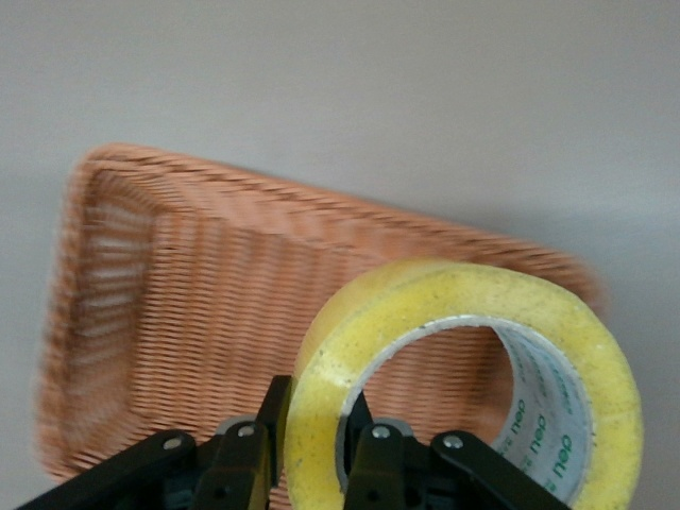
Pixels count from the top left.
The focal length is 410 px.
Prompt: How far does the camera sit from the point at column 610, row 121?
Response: About 0.293 metres.

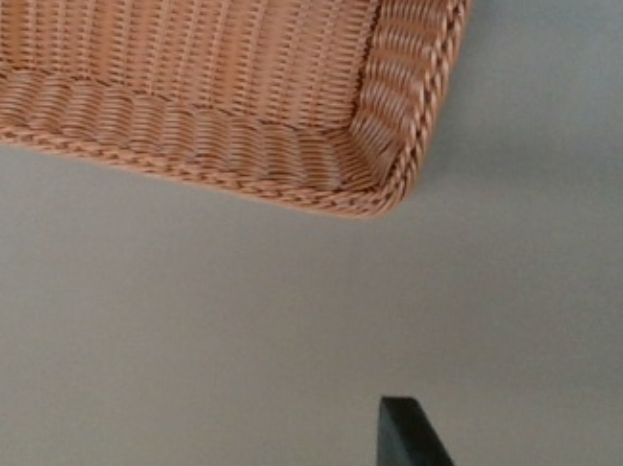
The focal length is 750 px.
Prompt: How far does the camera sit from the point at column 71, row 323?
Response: About 0.553 metres.

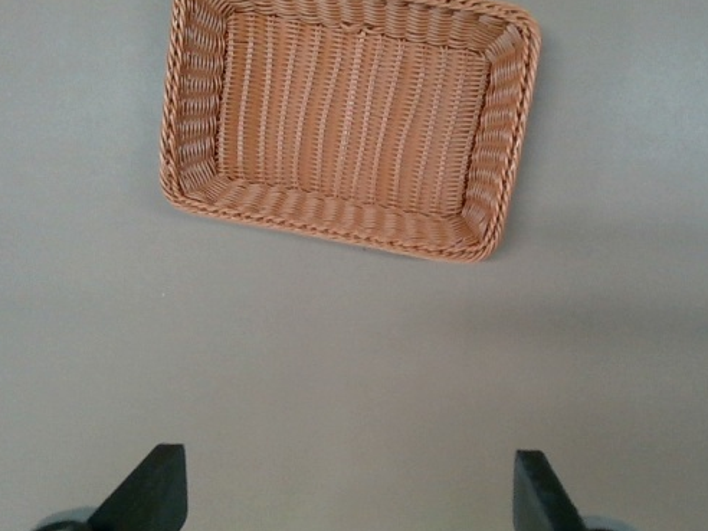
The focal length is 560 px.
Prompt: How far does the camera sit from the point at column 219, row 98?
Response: About 0.593 metres.

